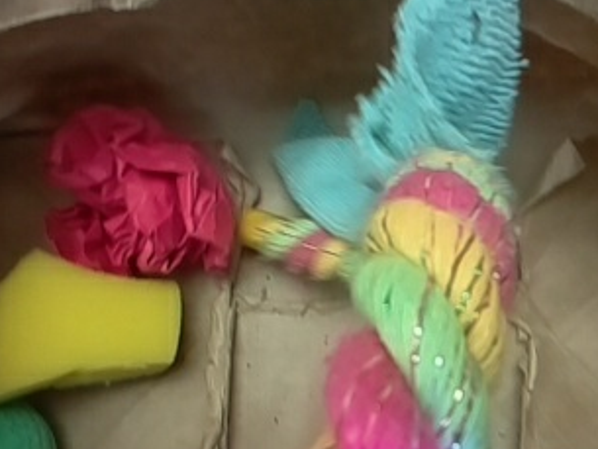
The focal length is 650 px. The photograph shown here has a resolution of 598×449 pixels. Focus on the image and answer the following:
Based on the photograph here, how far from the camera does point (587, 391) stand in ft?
0.713

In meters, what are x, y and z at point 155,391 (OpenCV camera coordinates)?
(-0.050, 0.058, 0.226)

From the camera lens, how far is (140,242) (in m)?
0.210

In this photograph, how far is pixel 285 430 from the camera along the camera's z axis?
220mm

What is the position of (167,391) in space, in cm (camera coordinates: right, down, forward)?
(-4.6, 5.8, 22.5)

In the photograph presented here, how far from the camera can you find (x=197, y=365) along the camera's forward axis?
0.227 m

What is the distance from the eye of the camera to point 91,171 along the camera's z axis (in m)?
0.211

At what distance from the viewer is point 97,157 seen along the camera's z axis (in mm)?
212

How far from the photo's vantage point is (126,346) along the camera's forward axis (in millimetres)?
210

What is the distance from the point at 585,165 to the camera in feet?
0.781

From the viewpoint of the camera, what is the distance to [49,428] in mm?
224

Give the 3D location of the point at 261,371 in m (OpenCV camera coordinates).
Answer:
(-0.013, 0.051, 0.226)
